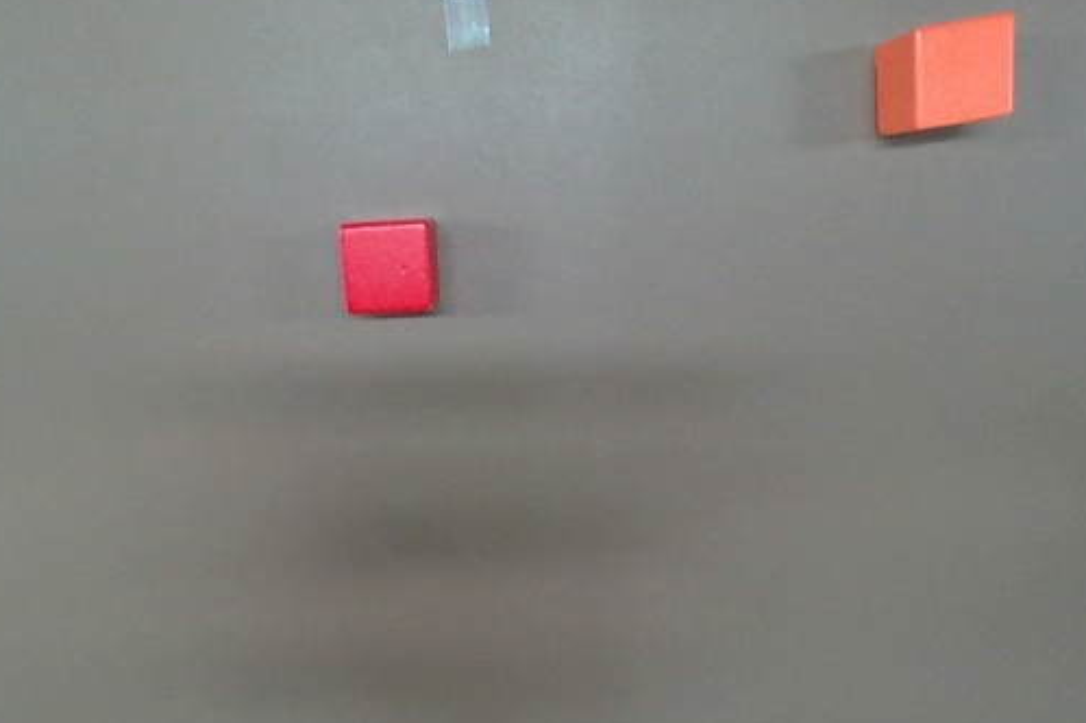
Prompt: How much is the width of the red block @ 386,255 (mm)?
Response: 52

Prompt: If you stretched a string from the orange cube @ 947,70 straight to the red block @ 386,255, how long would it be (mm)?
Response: 308

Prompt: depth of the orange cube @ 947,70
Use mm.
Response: 432

